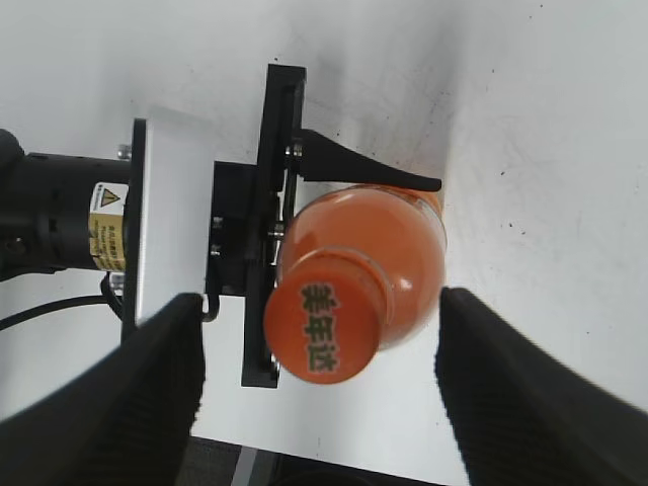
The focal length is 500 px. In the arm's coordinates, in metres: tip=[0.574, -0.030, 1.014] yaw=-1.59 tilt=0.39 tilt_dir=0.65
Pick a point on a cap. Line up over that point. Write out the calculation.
Cap: at (324, 329)
Spot straight below the gripper: (321, 328)
Error right in the picture ≈ 0.002 m
Error up in the picture ≈ 0.001 m
Picture right, in the arm's axes = (cos(yaw), sin(yaw)) = (cos(-1.59), sin(-1.59)) = (-0.019, -1.000)
Picture up, in the arm's axes = (-sin(yaw), cos(yaw)) = (1.000, -0.019)
Move = error right × picture right + error up × picture up = 0.002 × (-0.019, -1.000) + 0.001 × (1.000, -0.019) = (0.001, -0.002) m
Target = tip + move = (0.574, -0.030) + (0.001, -0.002) = (0.575, -0.032) m
Length of the move = √(0.001² + (-0.002)²) = 0.002 m
Already lined up (within 0.02 m)? 0.002 < 0.02, so yes
